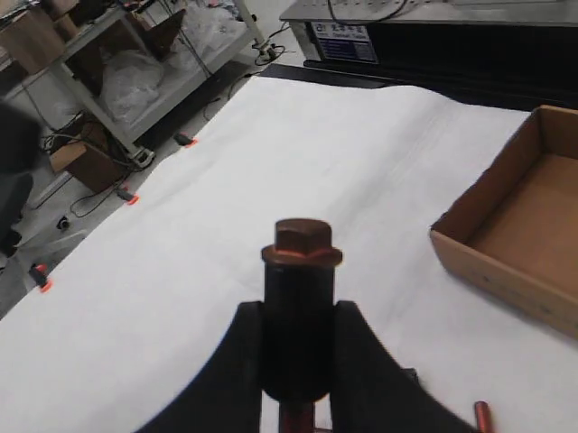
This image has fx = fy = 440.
Depth to the point at 25,188, please. I need it in metres.
1.813m

How far does the point at 29,360 lie from the point of view of this shot in metres?
0.528m

Hey, which is nearer the camera, the point at 277,340 or the point at 494,61?
the point at 277,340

The point at 66,419 from the point at 88,19, distance in metres?
1.870m

